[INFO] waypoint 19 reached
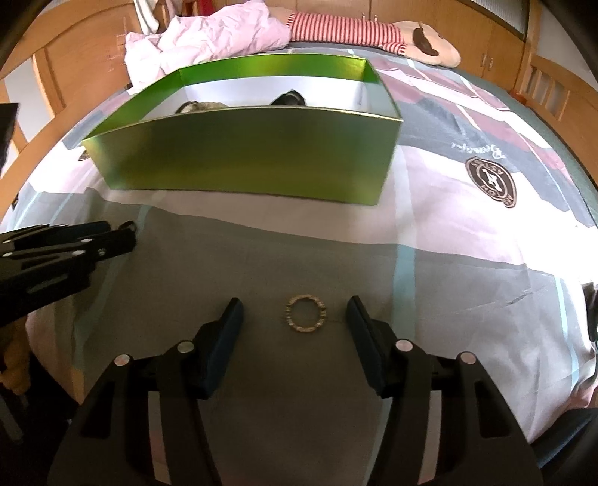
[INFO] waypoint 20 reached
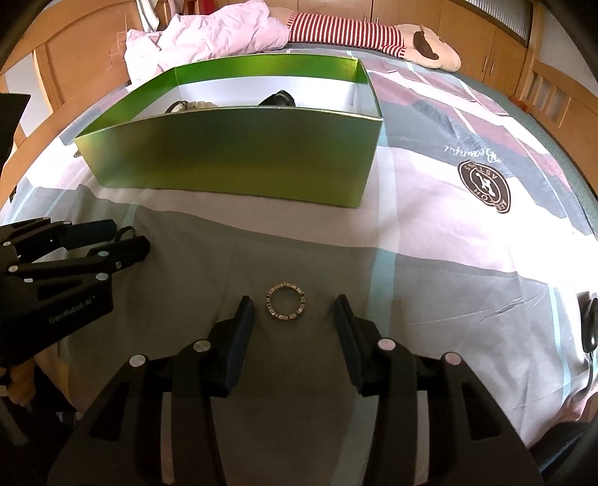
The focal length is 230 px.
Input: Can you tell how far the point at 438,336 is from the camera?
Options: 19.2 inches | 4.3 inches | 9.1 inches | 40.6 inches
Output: 4.3 inches
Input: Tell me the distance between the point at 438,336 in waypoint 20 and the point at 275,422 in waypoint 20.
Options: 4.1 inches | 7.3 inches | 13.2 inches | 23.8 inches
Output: 4.1 inches
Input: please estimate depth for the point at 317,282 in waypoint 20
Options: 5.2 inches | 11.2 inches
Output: 5.2 inches
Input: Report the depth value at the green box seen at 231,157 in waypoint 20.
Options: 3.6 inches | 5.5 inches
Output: 5.5 inches
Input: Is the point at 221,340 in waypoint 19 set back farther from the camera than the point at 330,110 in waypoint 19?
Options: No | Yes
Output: No
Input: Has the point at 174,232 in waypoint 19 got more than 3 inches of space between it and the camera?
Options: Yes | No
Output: Yes
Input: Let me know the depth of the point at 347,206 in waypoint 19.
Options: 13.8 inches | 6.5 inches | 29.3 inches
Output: 6.5 inches
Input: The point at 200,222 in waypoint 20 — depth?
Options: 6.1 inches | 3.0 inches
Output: 6.1 inches
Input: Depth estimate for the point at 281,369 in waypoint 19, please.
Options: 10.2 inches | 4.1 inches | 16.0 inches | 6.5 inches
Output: 4.1 inches
